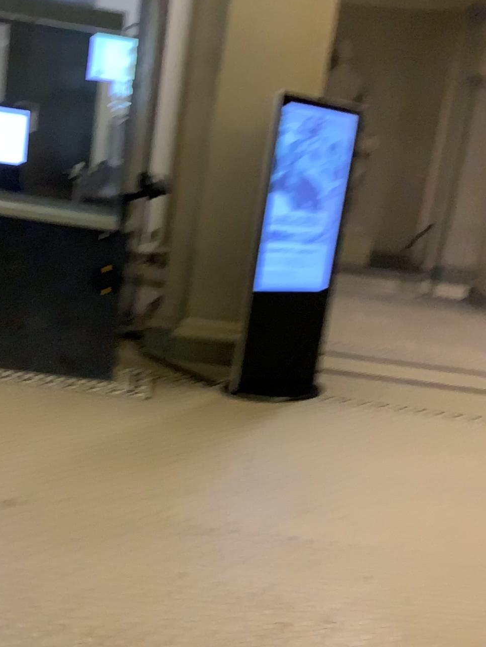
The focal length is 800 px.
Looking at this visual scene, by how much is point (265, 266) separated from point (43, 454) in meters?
1.93

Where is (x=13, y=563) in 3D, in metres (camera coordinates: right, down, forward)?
(-0.74, 0.78, 2.56)

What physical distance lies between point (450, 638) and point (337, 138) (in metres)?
3.07

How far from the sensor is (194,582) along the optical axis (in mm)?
2627

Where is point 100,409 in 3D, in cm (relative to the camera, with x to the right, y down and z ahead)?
(-74, 45, 413)

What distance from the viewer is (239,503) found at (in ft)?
10.8

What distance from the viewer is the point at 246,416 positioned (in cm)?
437

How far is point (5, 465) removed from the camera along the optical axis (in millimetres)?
3277

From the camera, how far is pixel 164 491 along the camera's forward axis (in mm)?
3283

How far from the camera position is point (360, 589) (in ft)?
9.01

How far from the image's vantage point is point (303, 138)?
465 cm

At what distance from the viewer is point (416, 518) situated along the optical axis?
340 cm

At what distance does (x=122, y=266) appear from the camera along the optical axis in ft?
15.1

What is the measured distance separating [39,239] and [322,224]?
1696 millimetres

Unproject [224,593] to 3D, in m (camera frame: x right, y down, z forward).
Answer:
(-0.06, 0.87, 2.59)

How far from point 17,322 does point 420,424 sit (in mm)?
2418
